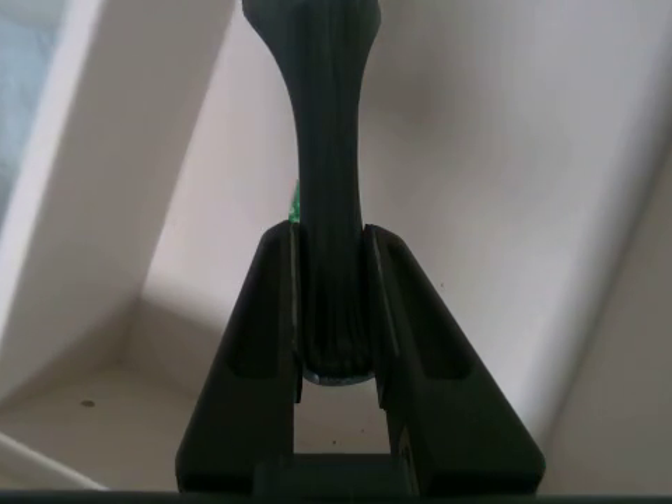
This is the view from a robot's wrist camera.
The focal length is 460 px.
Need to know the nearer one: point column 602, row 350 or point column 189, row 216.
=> Point column 602, row 350.
